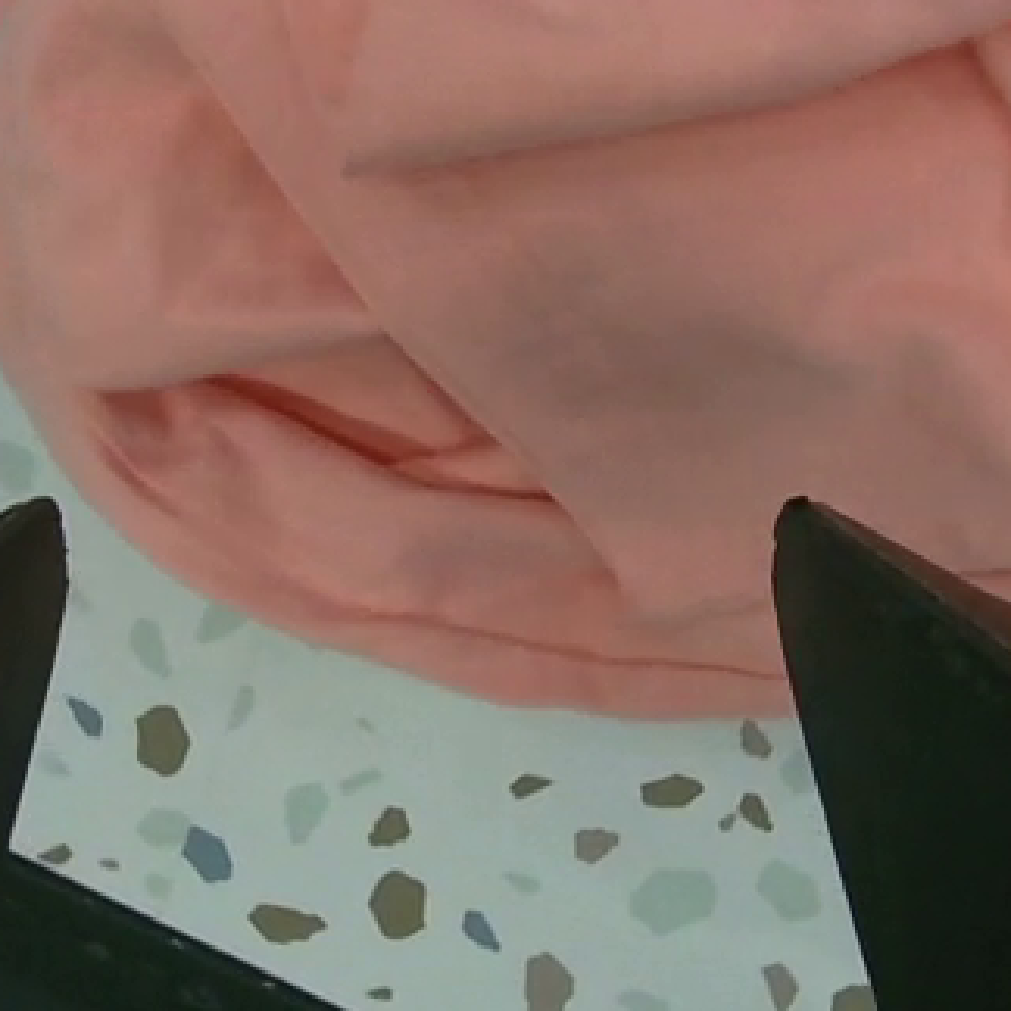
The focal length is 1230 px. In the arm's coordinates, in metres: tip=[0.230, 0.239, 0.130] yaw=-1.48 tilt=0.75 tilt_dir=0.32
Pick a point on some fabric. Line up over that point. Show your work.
Fabric: pixel (606, 85)
Spot straight below the gripper: (508, 421)
Offset right in the image ≈ 0.019 m
Offset up in the image ≈ 0.056 m
Image right, in the arm's axes = (cos(yaw), sin(yaw)) = (cos(-1.48), sin(-1.48)) = (0.091, -0.996)
Image up, in the arm's axes = (-sin(yaw), cos(yaw)) = (0.996, 0.091)
Move = offset right × image right + offset up × image up = 0.019 × (0.091, -0.996) + 0.056 × (0.996, 0.091) = (0.058, -0.014) m
New position = tip + move = (0.230, 0.239) + (0.058, -0.014) = (0.288, 0.225) m
Distance to move = √(0.058² + (-0.014)²) = 0.060 m
Lined up before moving (within 0.02 m)? 0.060 ≥ 0.02, so no
